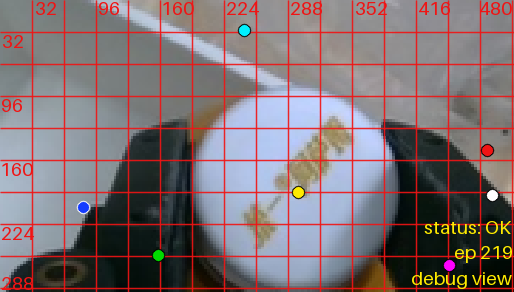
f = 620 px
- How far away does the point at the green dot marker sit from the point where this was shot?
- about 7.4 centimetres
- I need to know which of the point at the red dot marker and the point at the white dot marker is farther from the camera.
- the point at the red dot marker
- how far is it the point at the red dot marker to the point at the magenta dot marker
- about 20.5 centimetres
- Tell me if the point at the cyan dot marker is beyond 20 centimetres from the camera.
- yes
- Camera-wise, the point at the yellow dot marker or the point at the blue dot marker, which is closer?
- the point at the yellow dot marker
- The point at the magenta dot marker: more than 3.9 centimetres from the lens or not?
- yes
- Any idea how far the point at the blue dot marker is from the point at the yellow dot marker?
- about 17.4 centimetres
